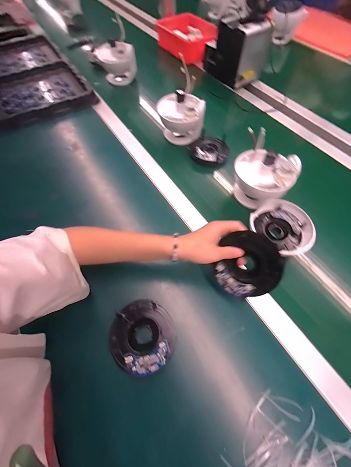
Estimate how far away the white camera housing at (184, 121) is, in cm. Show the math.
Edges: (180, 89), (180, 146)
True size ~ 15.3 cm
Size in pixels = 146 - 89 = 57 px
Focal length ~ 200 px
Depth = focal length * true size / size in pixels = 200 * 15.3 / 57 = 53.7 cm
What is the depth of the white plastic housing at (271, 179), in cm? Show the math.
Edges: (234, 171), (301, 171)
True size ~ 14.6 cm
Size in pixels = 301 - 234 = 67 px
Depth = focal length * true size / size in pixels = 200 * 14.6 / 67 = 43.6 cm
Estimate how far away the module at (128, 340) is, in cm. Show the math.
Edges: (143, 299), (143, 376)
True size ~ 12.6 cm
Size in pixels = 376 - 299 = 77 px
Depth = focal length * true size / size in pixels = 200 * 12.6 / 77 = 32.7 cm
